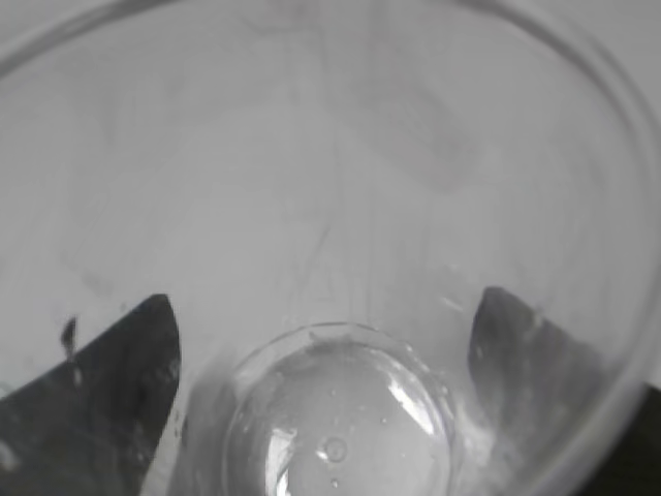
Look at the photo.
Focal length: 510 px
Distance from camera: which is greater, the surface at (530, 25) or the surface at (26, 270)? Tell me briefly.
the surface at (530, 25)
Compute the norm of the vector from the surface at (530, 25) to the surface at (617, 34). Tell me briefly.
3.1 centimeters or so.
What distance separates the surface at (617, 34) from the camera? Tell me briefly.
18.8 centimeters.
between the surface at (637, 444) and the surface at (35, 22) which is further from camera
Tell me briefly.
The surface at (35, 22) sits farther back.
